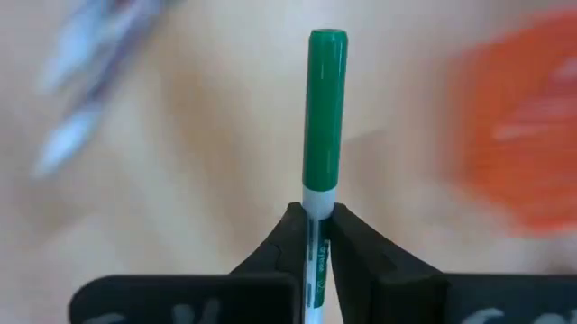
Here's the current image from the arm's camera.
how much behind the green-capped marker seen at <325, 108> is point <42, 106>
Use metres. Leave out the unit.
0.064

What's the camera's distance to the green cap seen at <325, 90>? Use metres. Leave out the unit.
0.078

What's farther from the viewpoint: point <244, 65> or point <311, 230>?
point <244, 65>

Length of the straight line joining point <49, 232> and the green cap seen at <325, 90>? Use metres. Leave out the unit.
0.171

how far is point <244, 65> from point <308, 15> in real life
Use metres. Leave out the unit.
0.044

